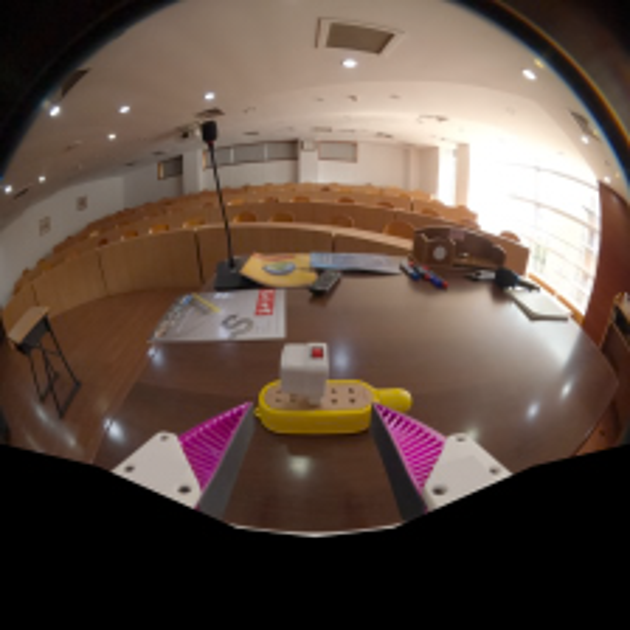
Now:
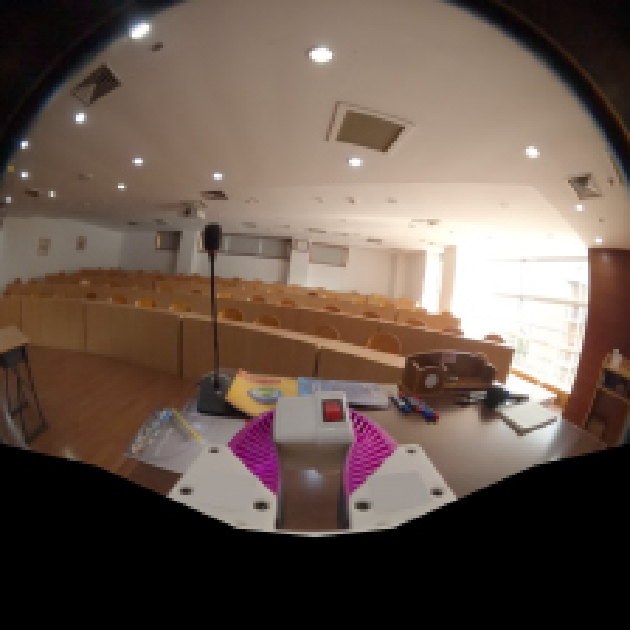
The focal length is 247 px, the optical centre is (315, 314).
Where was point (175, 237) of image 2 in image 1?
[177, 163]
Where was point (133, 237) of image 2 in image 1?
[134, 176]
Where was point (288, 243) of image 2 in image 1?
[294, 144]
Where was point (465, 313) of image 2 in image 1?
[482, 210]
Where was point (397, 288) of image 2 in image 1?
[412, 182]
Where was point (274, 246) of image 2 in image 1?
[280, 148]
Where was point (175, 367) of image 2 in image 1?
[197, 279]
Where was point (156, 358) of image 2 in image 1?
[176, 276]
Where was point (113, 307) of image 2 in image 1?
[127, 243]
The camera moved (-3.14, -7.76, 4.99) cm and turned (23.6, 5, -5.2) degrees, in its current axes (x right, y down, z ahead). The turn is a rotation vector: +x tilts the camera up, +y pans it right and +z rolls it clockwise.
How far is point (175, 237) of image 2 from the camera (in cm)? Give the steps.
In image 1: (177, 163)
Lens distortion: too large to triangulate
Depth by eye ~ 675.9 cm
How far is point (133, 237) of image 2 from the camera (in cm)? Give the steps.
In image 1: (134, 176)
Lens distortion: too large to triangulate
Depth by eye ~ 643.0 cm
